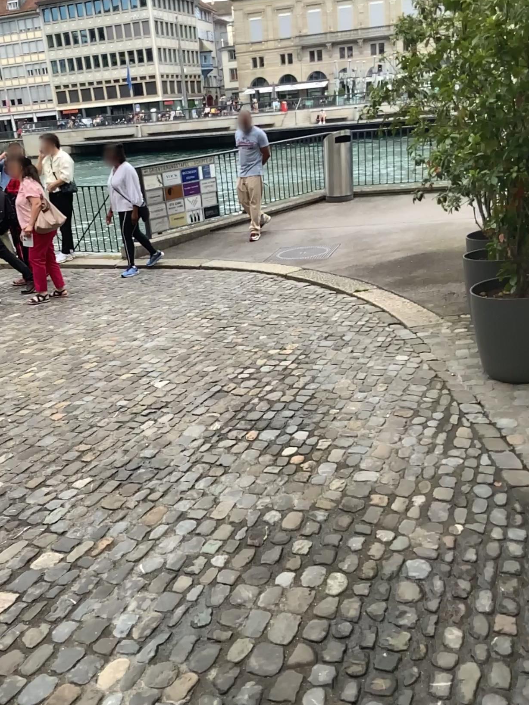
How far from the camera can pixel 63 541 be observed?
281 centimetres

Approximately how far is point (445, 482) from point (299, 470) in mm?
669

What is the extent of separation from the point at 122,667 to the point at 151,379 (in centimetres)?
265

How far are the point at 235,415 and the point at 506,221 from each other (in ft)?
6.22

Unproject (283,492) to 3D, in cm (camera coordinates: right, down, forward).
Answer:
(9, 63, 308)

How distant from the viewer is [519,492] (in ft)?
9.68

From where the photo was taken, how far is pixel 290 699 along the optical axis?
6.44ft

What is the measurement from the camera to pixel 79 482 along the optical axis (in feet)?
10.8

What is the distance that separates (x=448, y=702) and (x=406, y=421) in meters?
1.91

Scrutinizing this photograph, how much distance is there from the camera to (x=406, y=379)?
429 cm

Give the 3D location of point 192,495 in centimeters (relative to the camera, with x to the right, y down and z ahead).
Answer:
(-32, 65, 310)

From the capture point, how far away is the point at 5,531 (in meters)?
2.92

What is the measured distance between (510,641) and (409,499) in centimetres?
87

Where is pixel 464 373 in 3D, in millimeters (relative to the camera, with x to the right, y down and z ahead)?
(1248, 131, 4314)

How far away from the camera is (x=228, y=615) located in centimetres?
232

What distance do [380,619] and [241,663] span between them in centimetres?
49

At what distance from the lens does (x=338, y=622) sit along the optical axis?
7.41 feet

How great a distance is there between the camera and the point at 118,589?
2482 millimetres
